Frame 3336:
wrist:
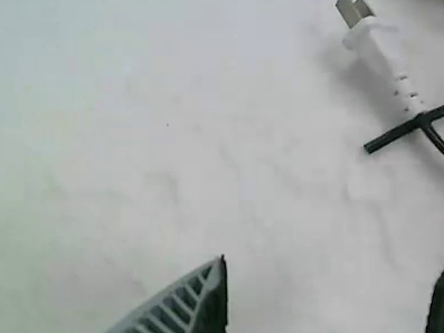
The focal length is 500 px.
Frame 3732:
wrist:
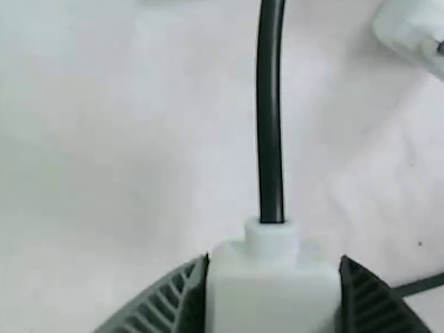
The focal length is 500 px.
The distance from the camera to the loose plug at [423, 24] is 0.167 meters.
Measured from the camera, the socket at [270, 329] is 0.108 meters away.
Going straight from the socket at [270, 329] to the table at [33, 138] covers 0.133 meters.
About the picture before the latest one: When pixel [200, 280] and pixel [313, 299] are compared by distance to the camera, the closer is pixel [200, 280].
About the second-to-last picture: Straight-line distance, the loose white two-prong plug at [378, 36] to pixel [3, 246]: 0.175 meters.
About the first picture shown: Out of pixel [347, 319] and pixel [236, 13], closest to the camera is pixel [347, 319].
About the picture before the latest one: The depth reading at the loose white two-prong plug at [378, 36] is 0.190 meters.
